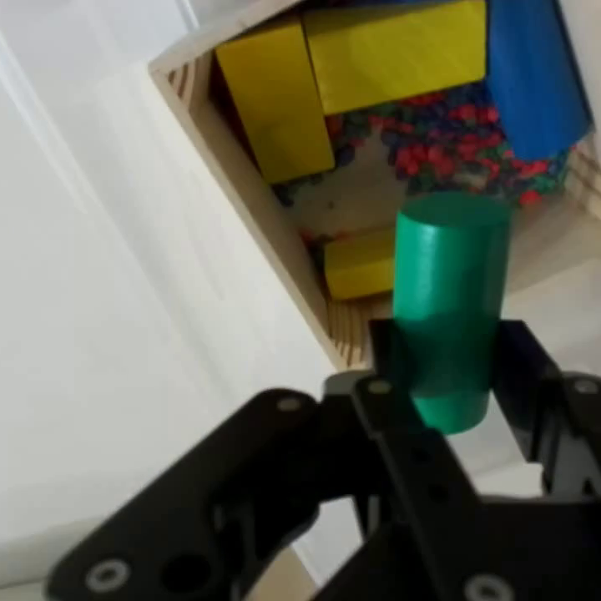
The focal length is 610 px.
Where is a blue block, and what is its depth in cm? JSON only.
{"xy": [537, 79], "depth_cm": 21.7}
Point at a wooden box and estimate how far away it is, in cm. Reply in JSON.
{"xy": [255, 212], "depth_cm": 21.7}
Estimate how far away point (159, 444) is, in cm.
33.6
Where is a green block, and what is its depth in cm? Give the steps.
Position in the image: (452, 267)
Endpoints: (393, 308), (500, 317)
Size in pixels = √((500 − 393)² + (317 − 308)²) = 107 px
Actual size ≈ 2.7 cm
Distance from the camera = focal length × actual size ÷ size in pixels = 610 × 2.7 ÷ 107 = 15.4 cm
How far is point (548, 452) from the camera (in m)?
0.131
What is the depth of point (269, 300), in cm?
29.8
